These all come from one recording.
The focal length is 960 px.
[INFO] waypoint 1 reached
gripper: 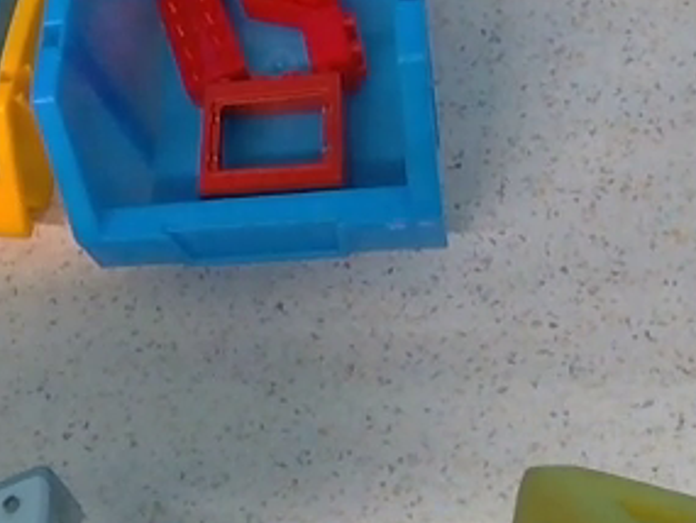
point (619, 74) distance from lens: 45 centimetres
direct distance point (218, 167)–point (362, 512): 16 centimetres
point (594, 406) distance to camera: 40 centimetres
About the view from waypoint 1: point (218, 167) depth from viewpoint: 43 centimetres
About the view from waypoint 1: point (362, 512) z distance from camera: 39 centimetres
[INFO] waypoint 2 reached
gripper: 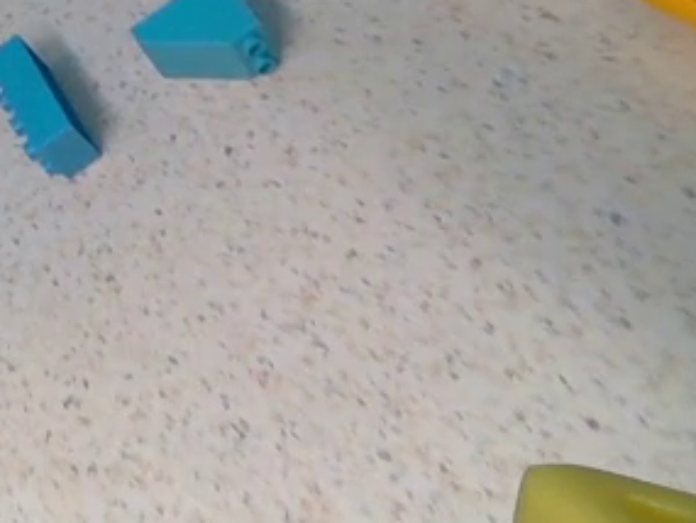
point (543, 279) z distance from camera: 36 centimetres
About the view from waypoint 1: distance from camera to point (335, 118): 42 centimetres
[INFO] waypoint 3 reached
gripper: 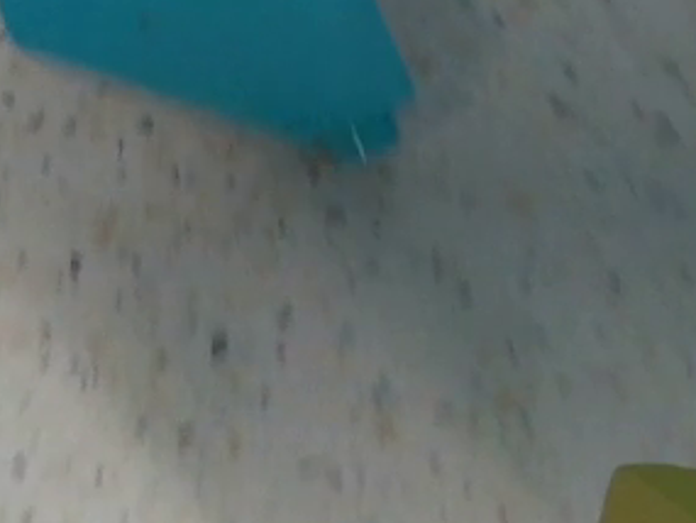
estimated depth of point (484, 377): 16 centimetres
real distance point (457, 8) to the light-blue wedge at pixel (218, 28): 5 centimetres
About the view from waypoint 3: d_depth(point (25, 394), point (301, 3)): 3 centimetres
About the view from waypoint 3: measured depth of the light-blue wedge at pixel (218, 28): 13 centimetres
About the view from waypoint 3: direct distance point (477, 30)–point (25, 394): 10 centimetres
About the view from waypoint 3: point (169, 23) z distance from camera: 13 centimetres
